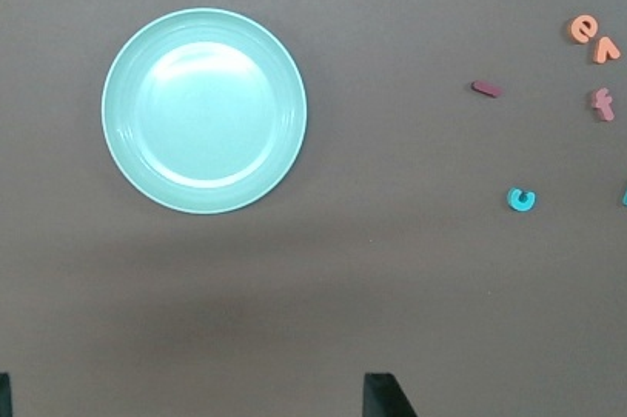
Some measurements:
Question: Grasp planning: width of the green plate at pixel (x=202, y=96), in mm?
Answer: 196 millimetres

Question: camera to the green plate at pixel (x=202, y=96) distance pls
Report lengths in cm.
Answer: 59.2 centimetres

